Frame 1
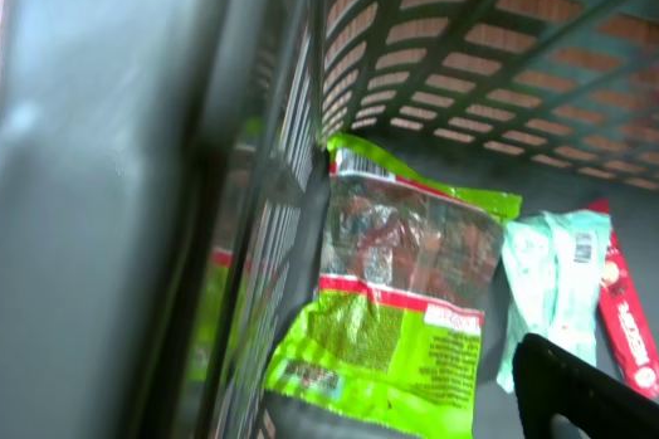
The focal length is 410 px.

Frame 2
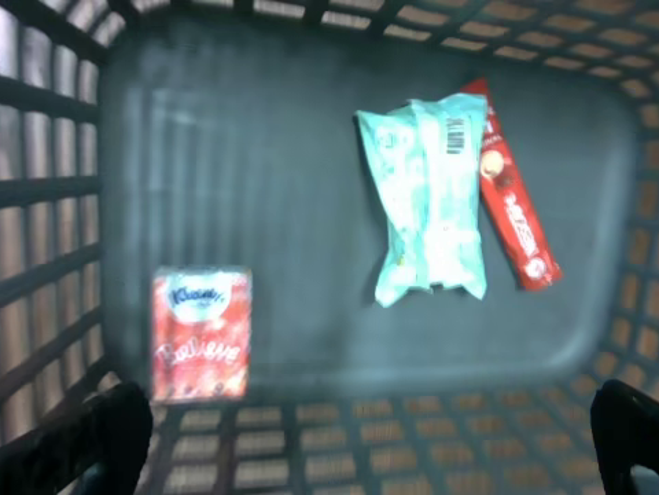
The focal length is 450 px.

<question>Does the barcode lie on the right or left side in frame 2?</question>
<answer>right</answer>
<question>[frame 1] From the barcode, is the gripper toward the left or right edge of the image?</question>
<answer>left</answer>
